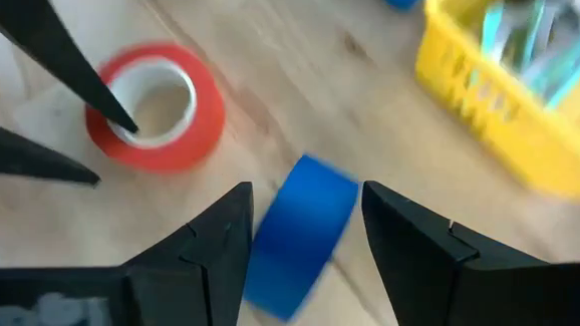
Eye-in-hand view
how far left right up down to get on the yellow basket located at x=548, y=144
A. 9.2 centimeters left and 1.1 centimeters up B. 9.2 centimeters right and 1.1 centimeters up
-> B
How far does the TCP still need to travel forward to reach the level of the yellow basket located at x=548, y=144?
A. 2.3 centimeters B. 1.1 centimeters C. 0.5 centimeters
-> A
